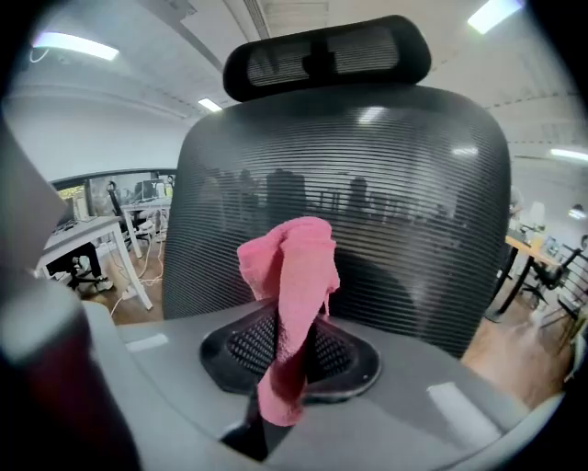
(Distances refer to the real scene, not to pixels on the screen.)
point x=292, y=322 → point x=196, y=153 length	27.4 cm.
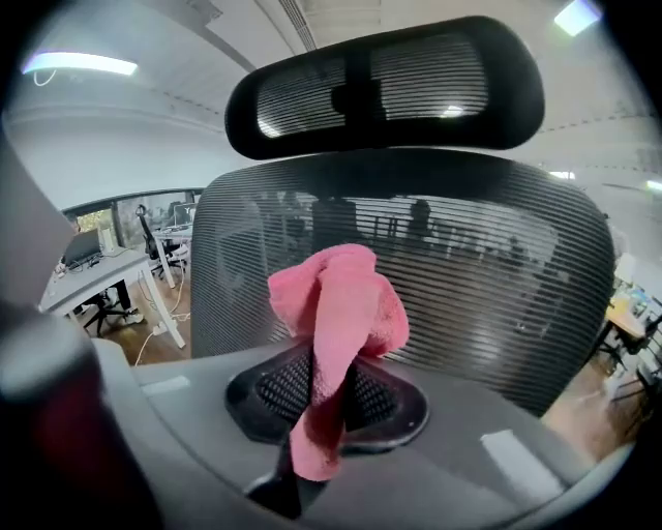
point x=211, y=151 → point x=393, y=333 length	436.0 cm.
